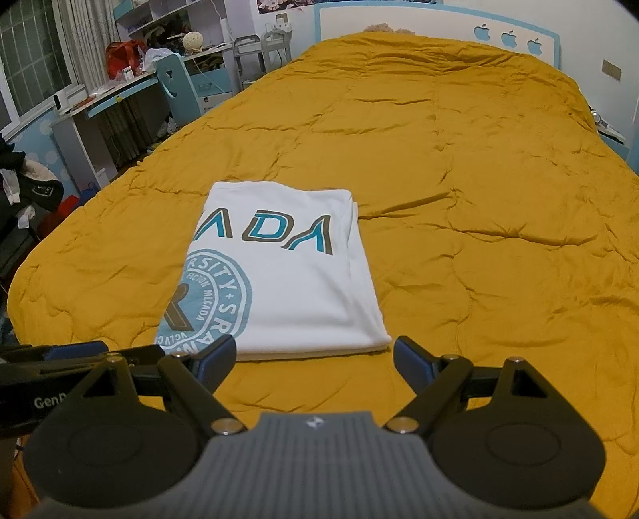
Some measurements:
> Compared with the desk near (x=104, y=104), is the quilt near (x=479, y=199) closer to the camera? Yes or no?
yes
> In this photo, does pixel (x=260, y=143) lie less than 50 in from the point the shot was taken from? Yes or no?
yes
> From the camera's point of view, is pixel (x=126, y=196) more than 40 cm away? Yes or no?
yes
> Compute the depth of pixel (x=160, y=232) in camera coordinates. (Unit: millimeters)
Pixel (x=160, y=232) sits about 440 mm away.
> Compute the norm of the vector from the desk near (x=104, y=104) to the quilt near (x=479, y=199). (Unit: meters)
Straight line: 2.431 m.
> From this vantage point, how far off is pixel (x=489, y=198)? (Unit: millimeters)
460 mm.
